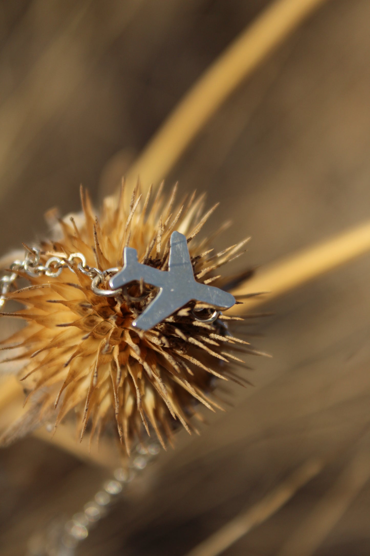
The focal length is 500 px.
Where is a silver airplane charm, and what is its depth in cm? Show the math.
Position in the image: (168, 284)
Endpoints: (115, 274), (234, 298)
Size in pixels = √((234 - 115)² + (298 - 274)²) = 121 px
Real size ≈ 1.5 cm
Distance = focal length × real size / size in pixels = 500 × 1.5 / 121 = 6.2 cm
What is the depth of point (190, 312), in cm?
6.2
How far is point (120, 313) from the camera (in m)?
0.063
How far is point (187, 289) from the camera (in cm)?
6.0
